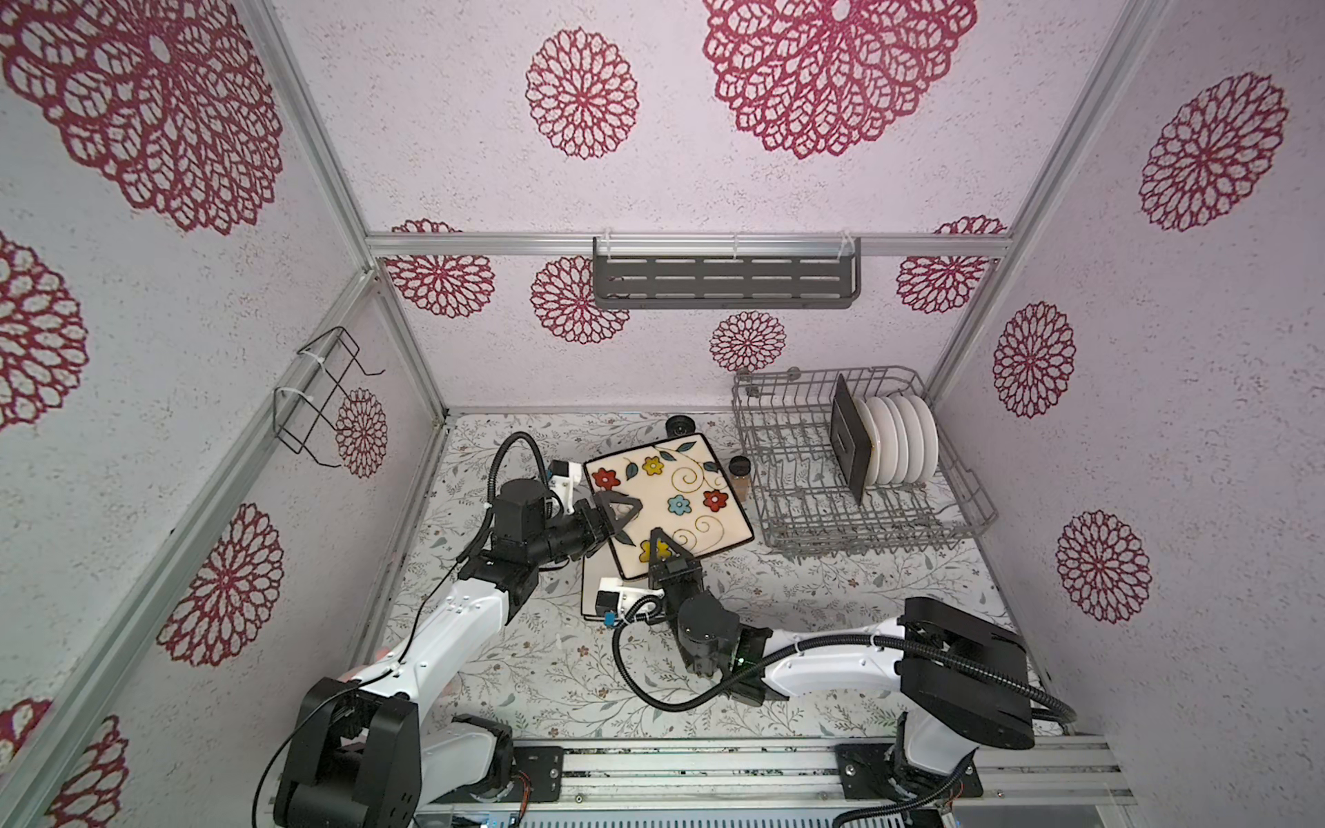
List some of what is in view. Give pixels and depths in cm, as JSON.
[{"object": "aluminium front rail", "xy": [526, 775], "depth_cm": 74.6}, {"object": "small amber spice jar", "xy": [740, 466], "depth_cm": 100.1}, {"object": "salt grinder black lid", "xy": [676, 424], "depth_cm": 104.5}, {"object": "grey wire dish rack", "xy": [803, 502], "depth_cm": 106.2}]
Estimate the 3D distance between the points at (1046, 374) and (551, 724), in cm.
102.6
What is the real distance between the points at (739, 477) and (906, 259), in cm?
53.2
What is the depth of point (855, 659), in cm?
50.6
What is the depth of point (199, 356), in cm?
62.2
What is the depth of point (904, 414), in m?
0.996
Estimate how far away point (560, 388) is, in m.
1.233
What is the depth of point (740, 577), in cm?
96.1
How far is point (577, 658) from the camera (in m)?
0.865
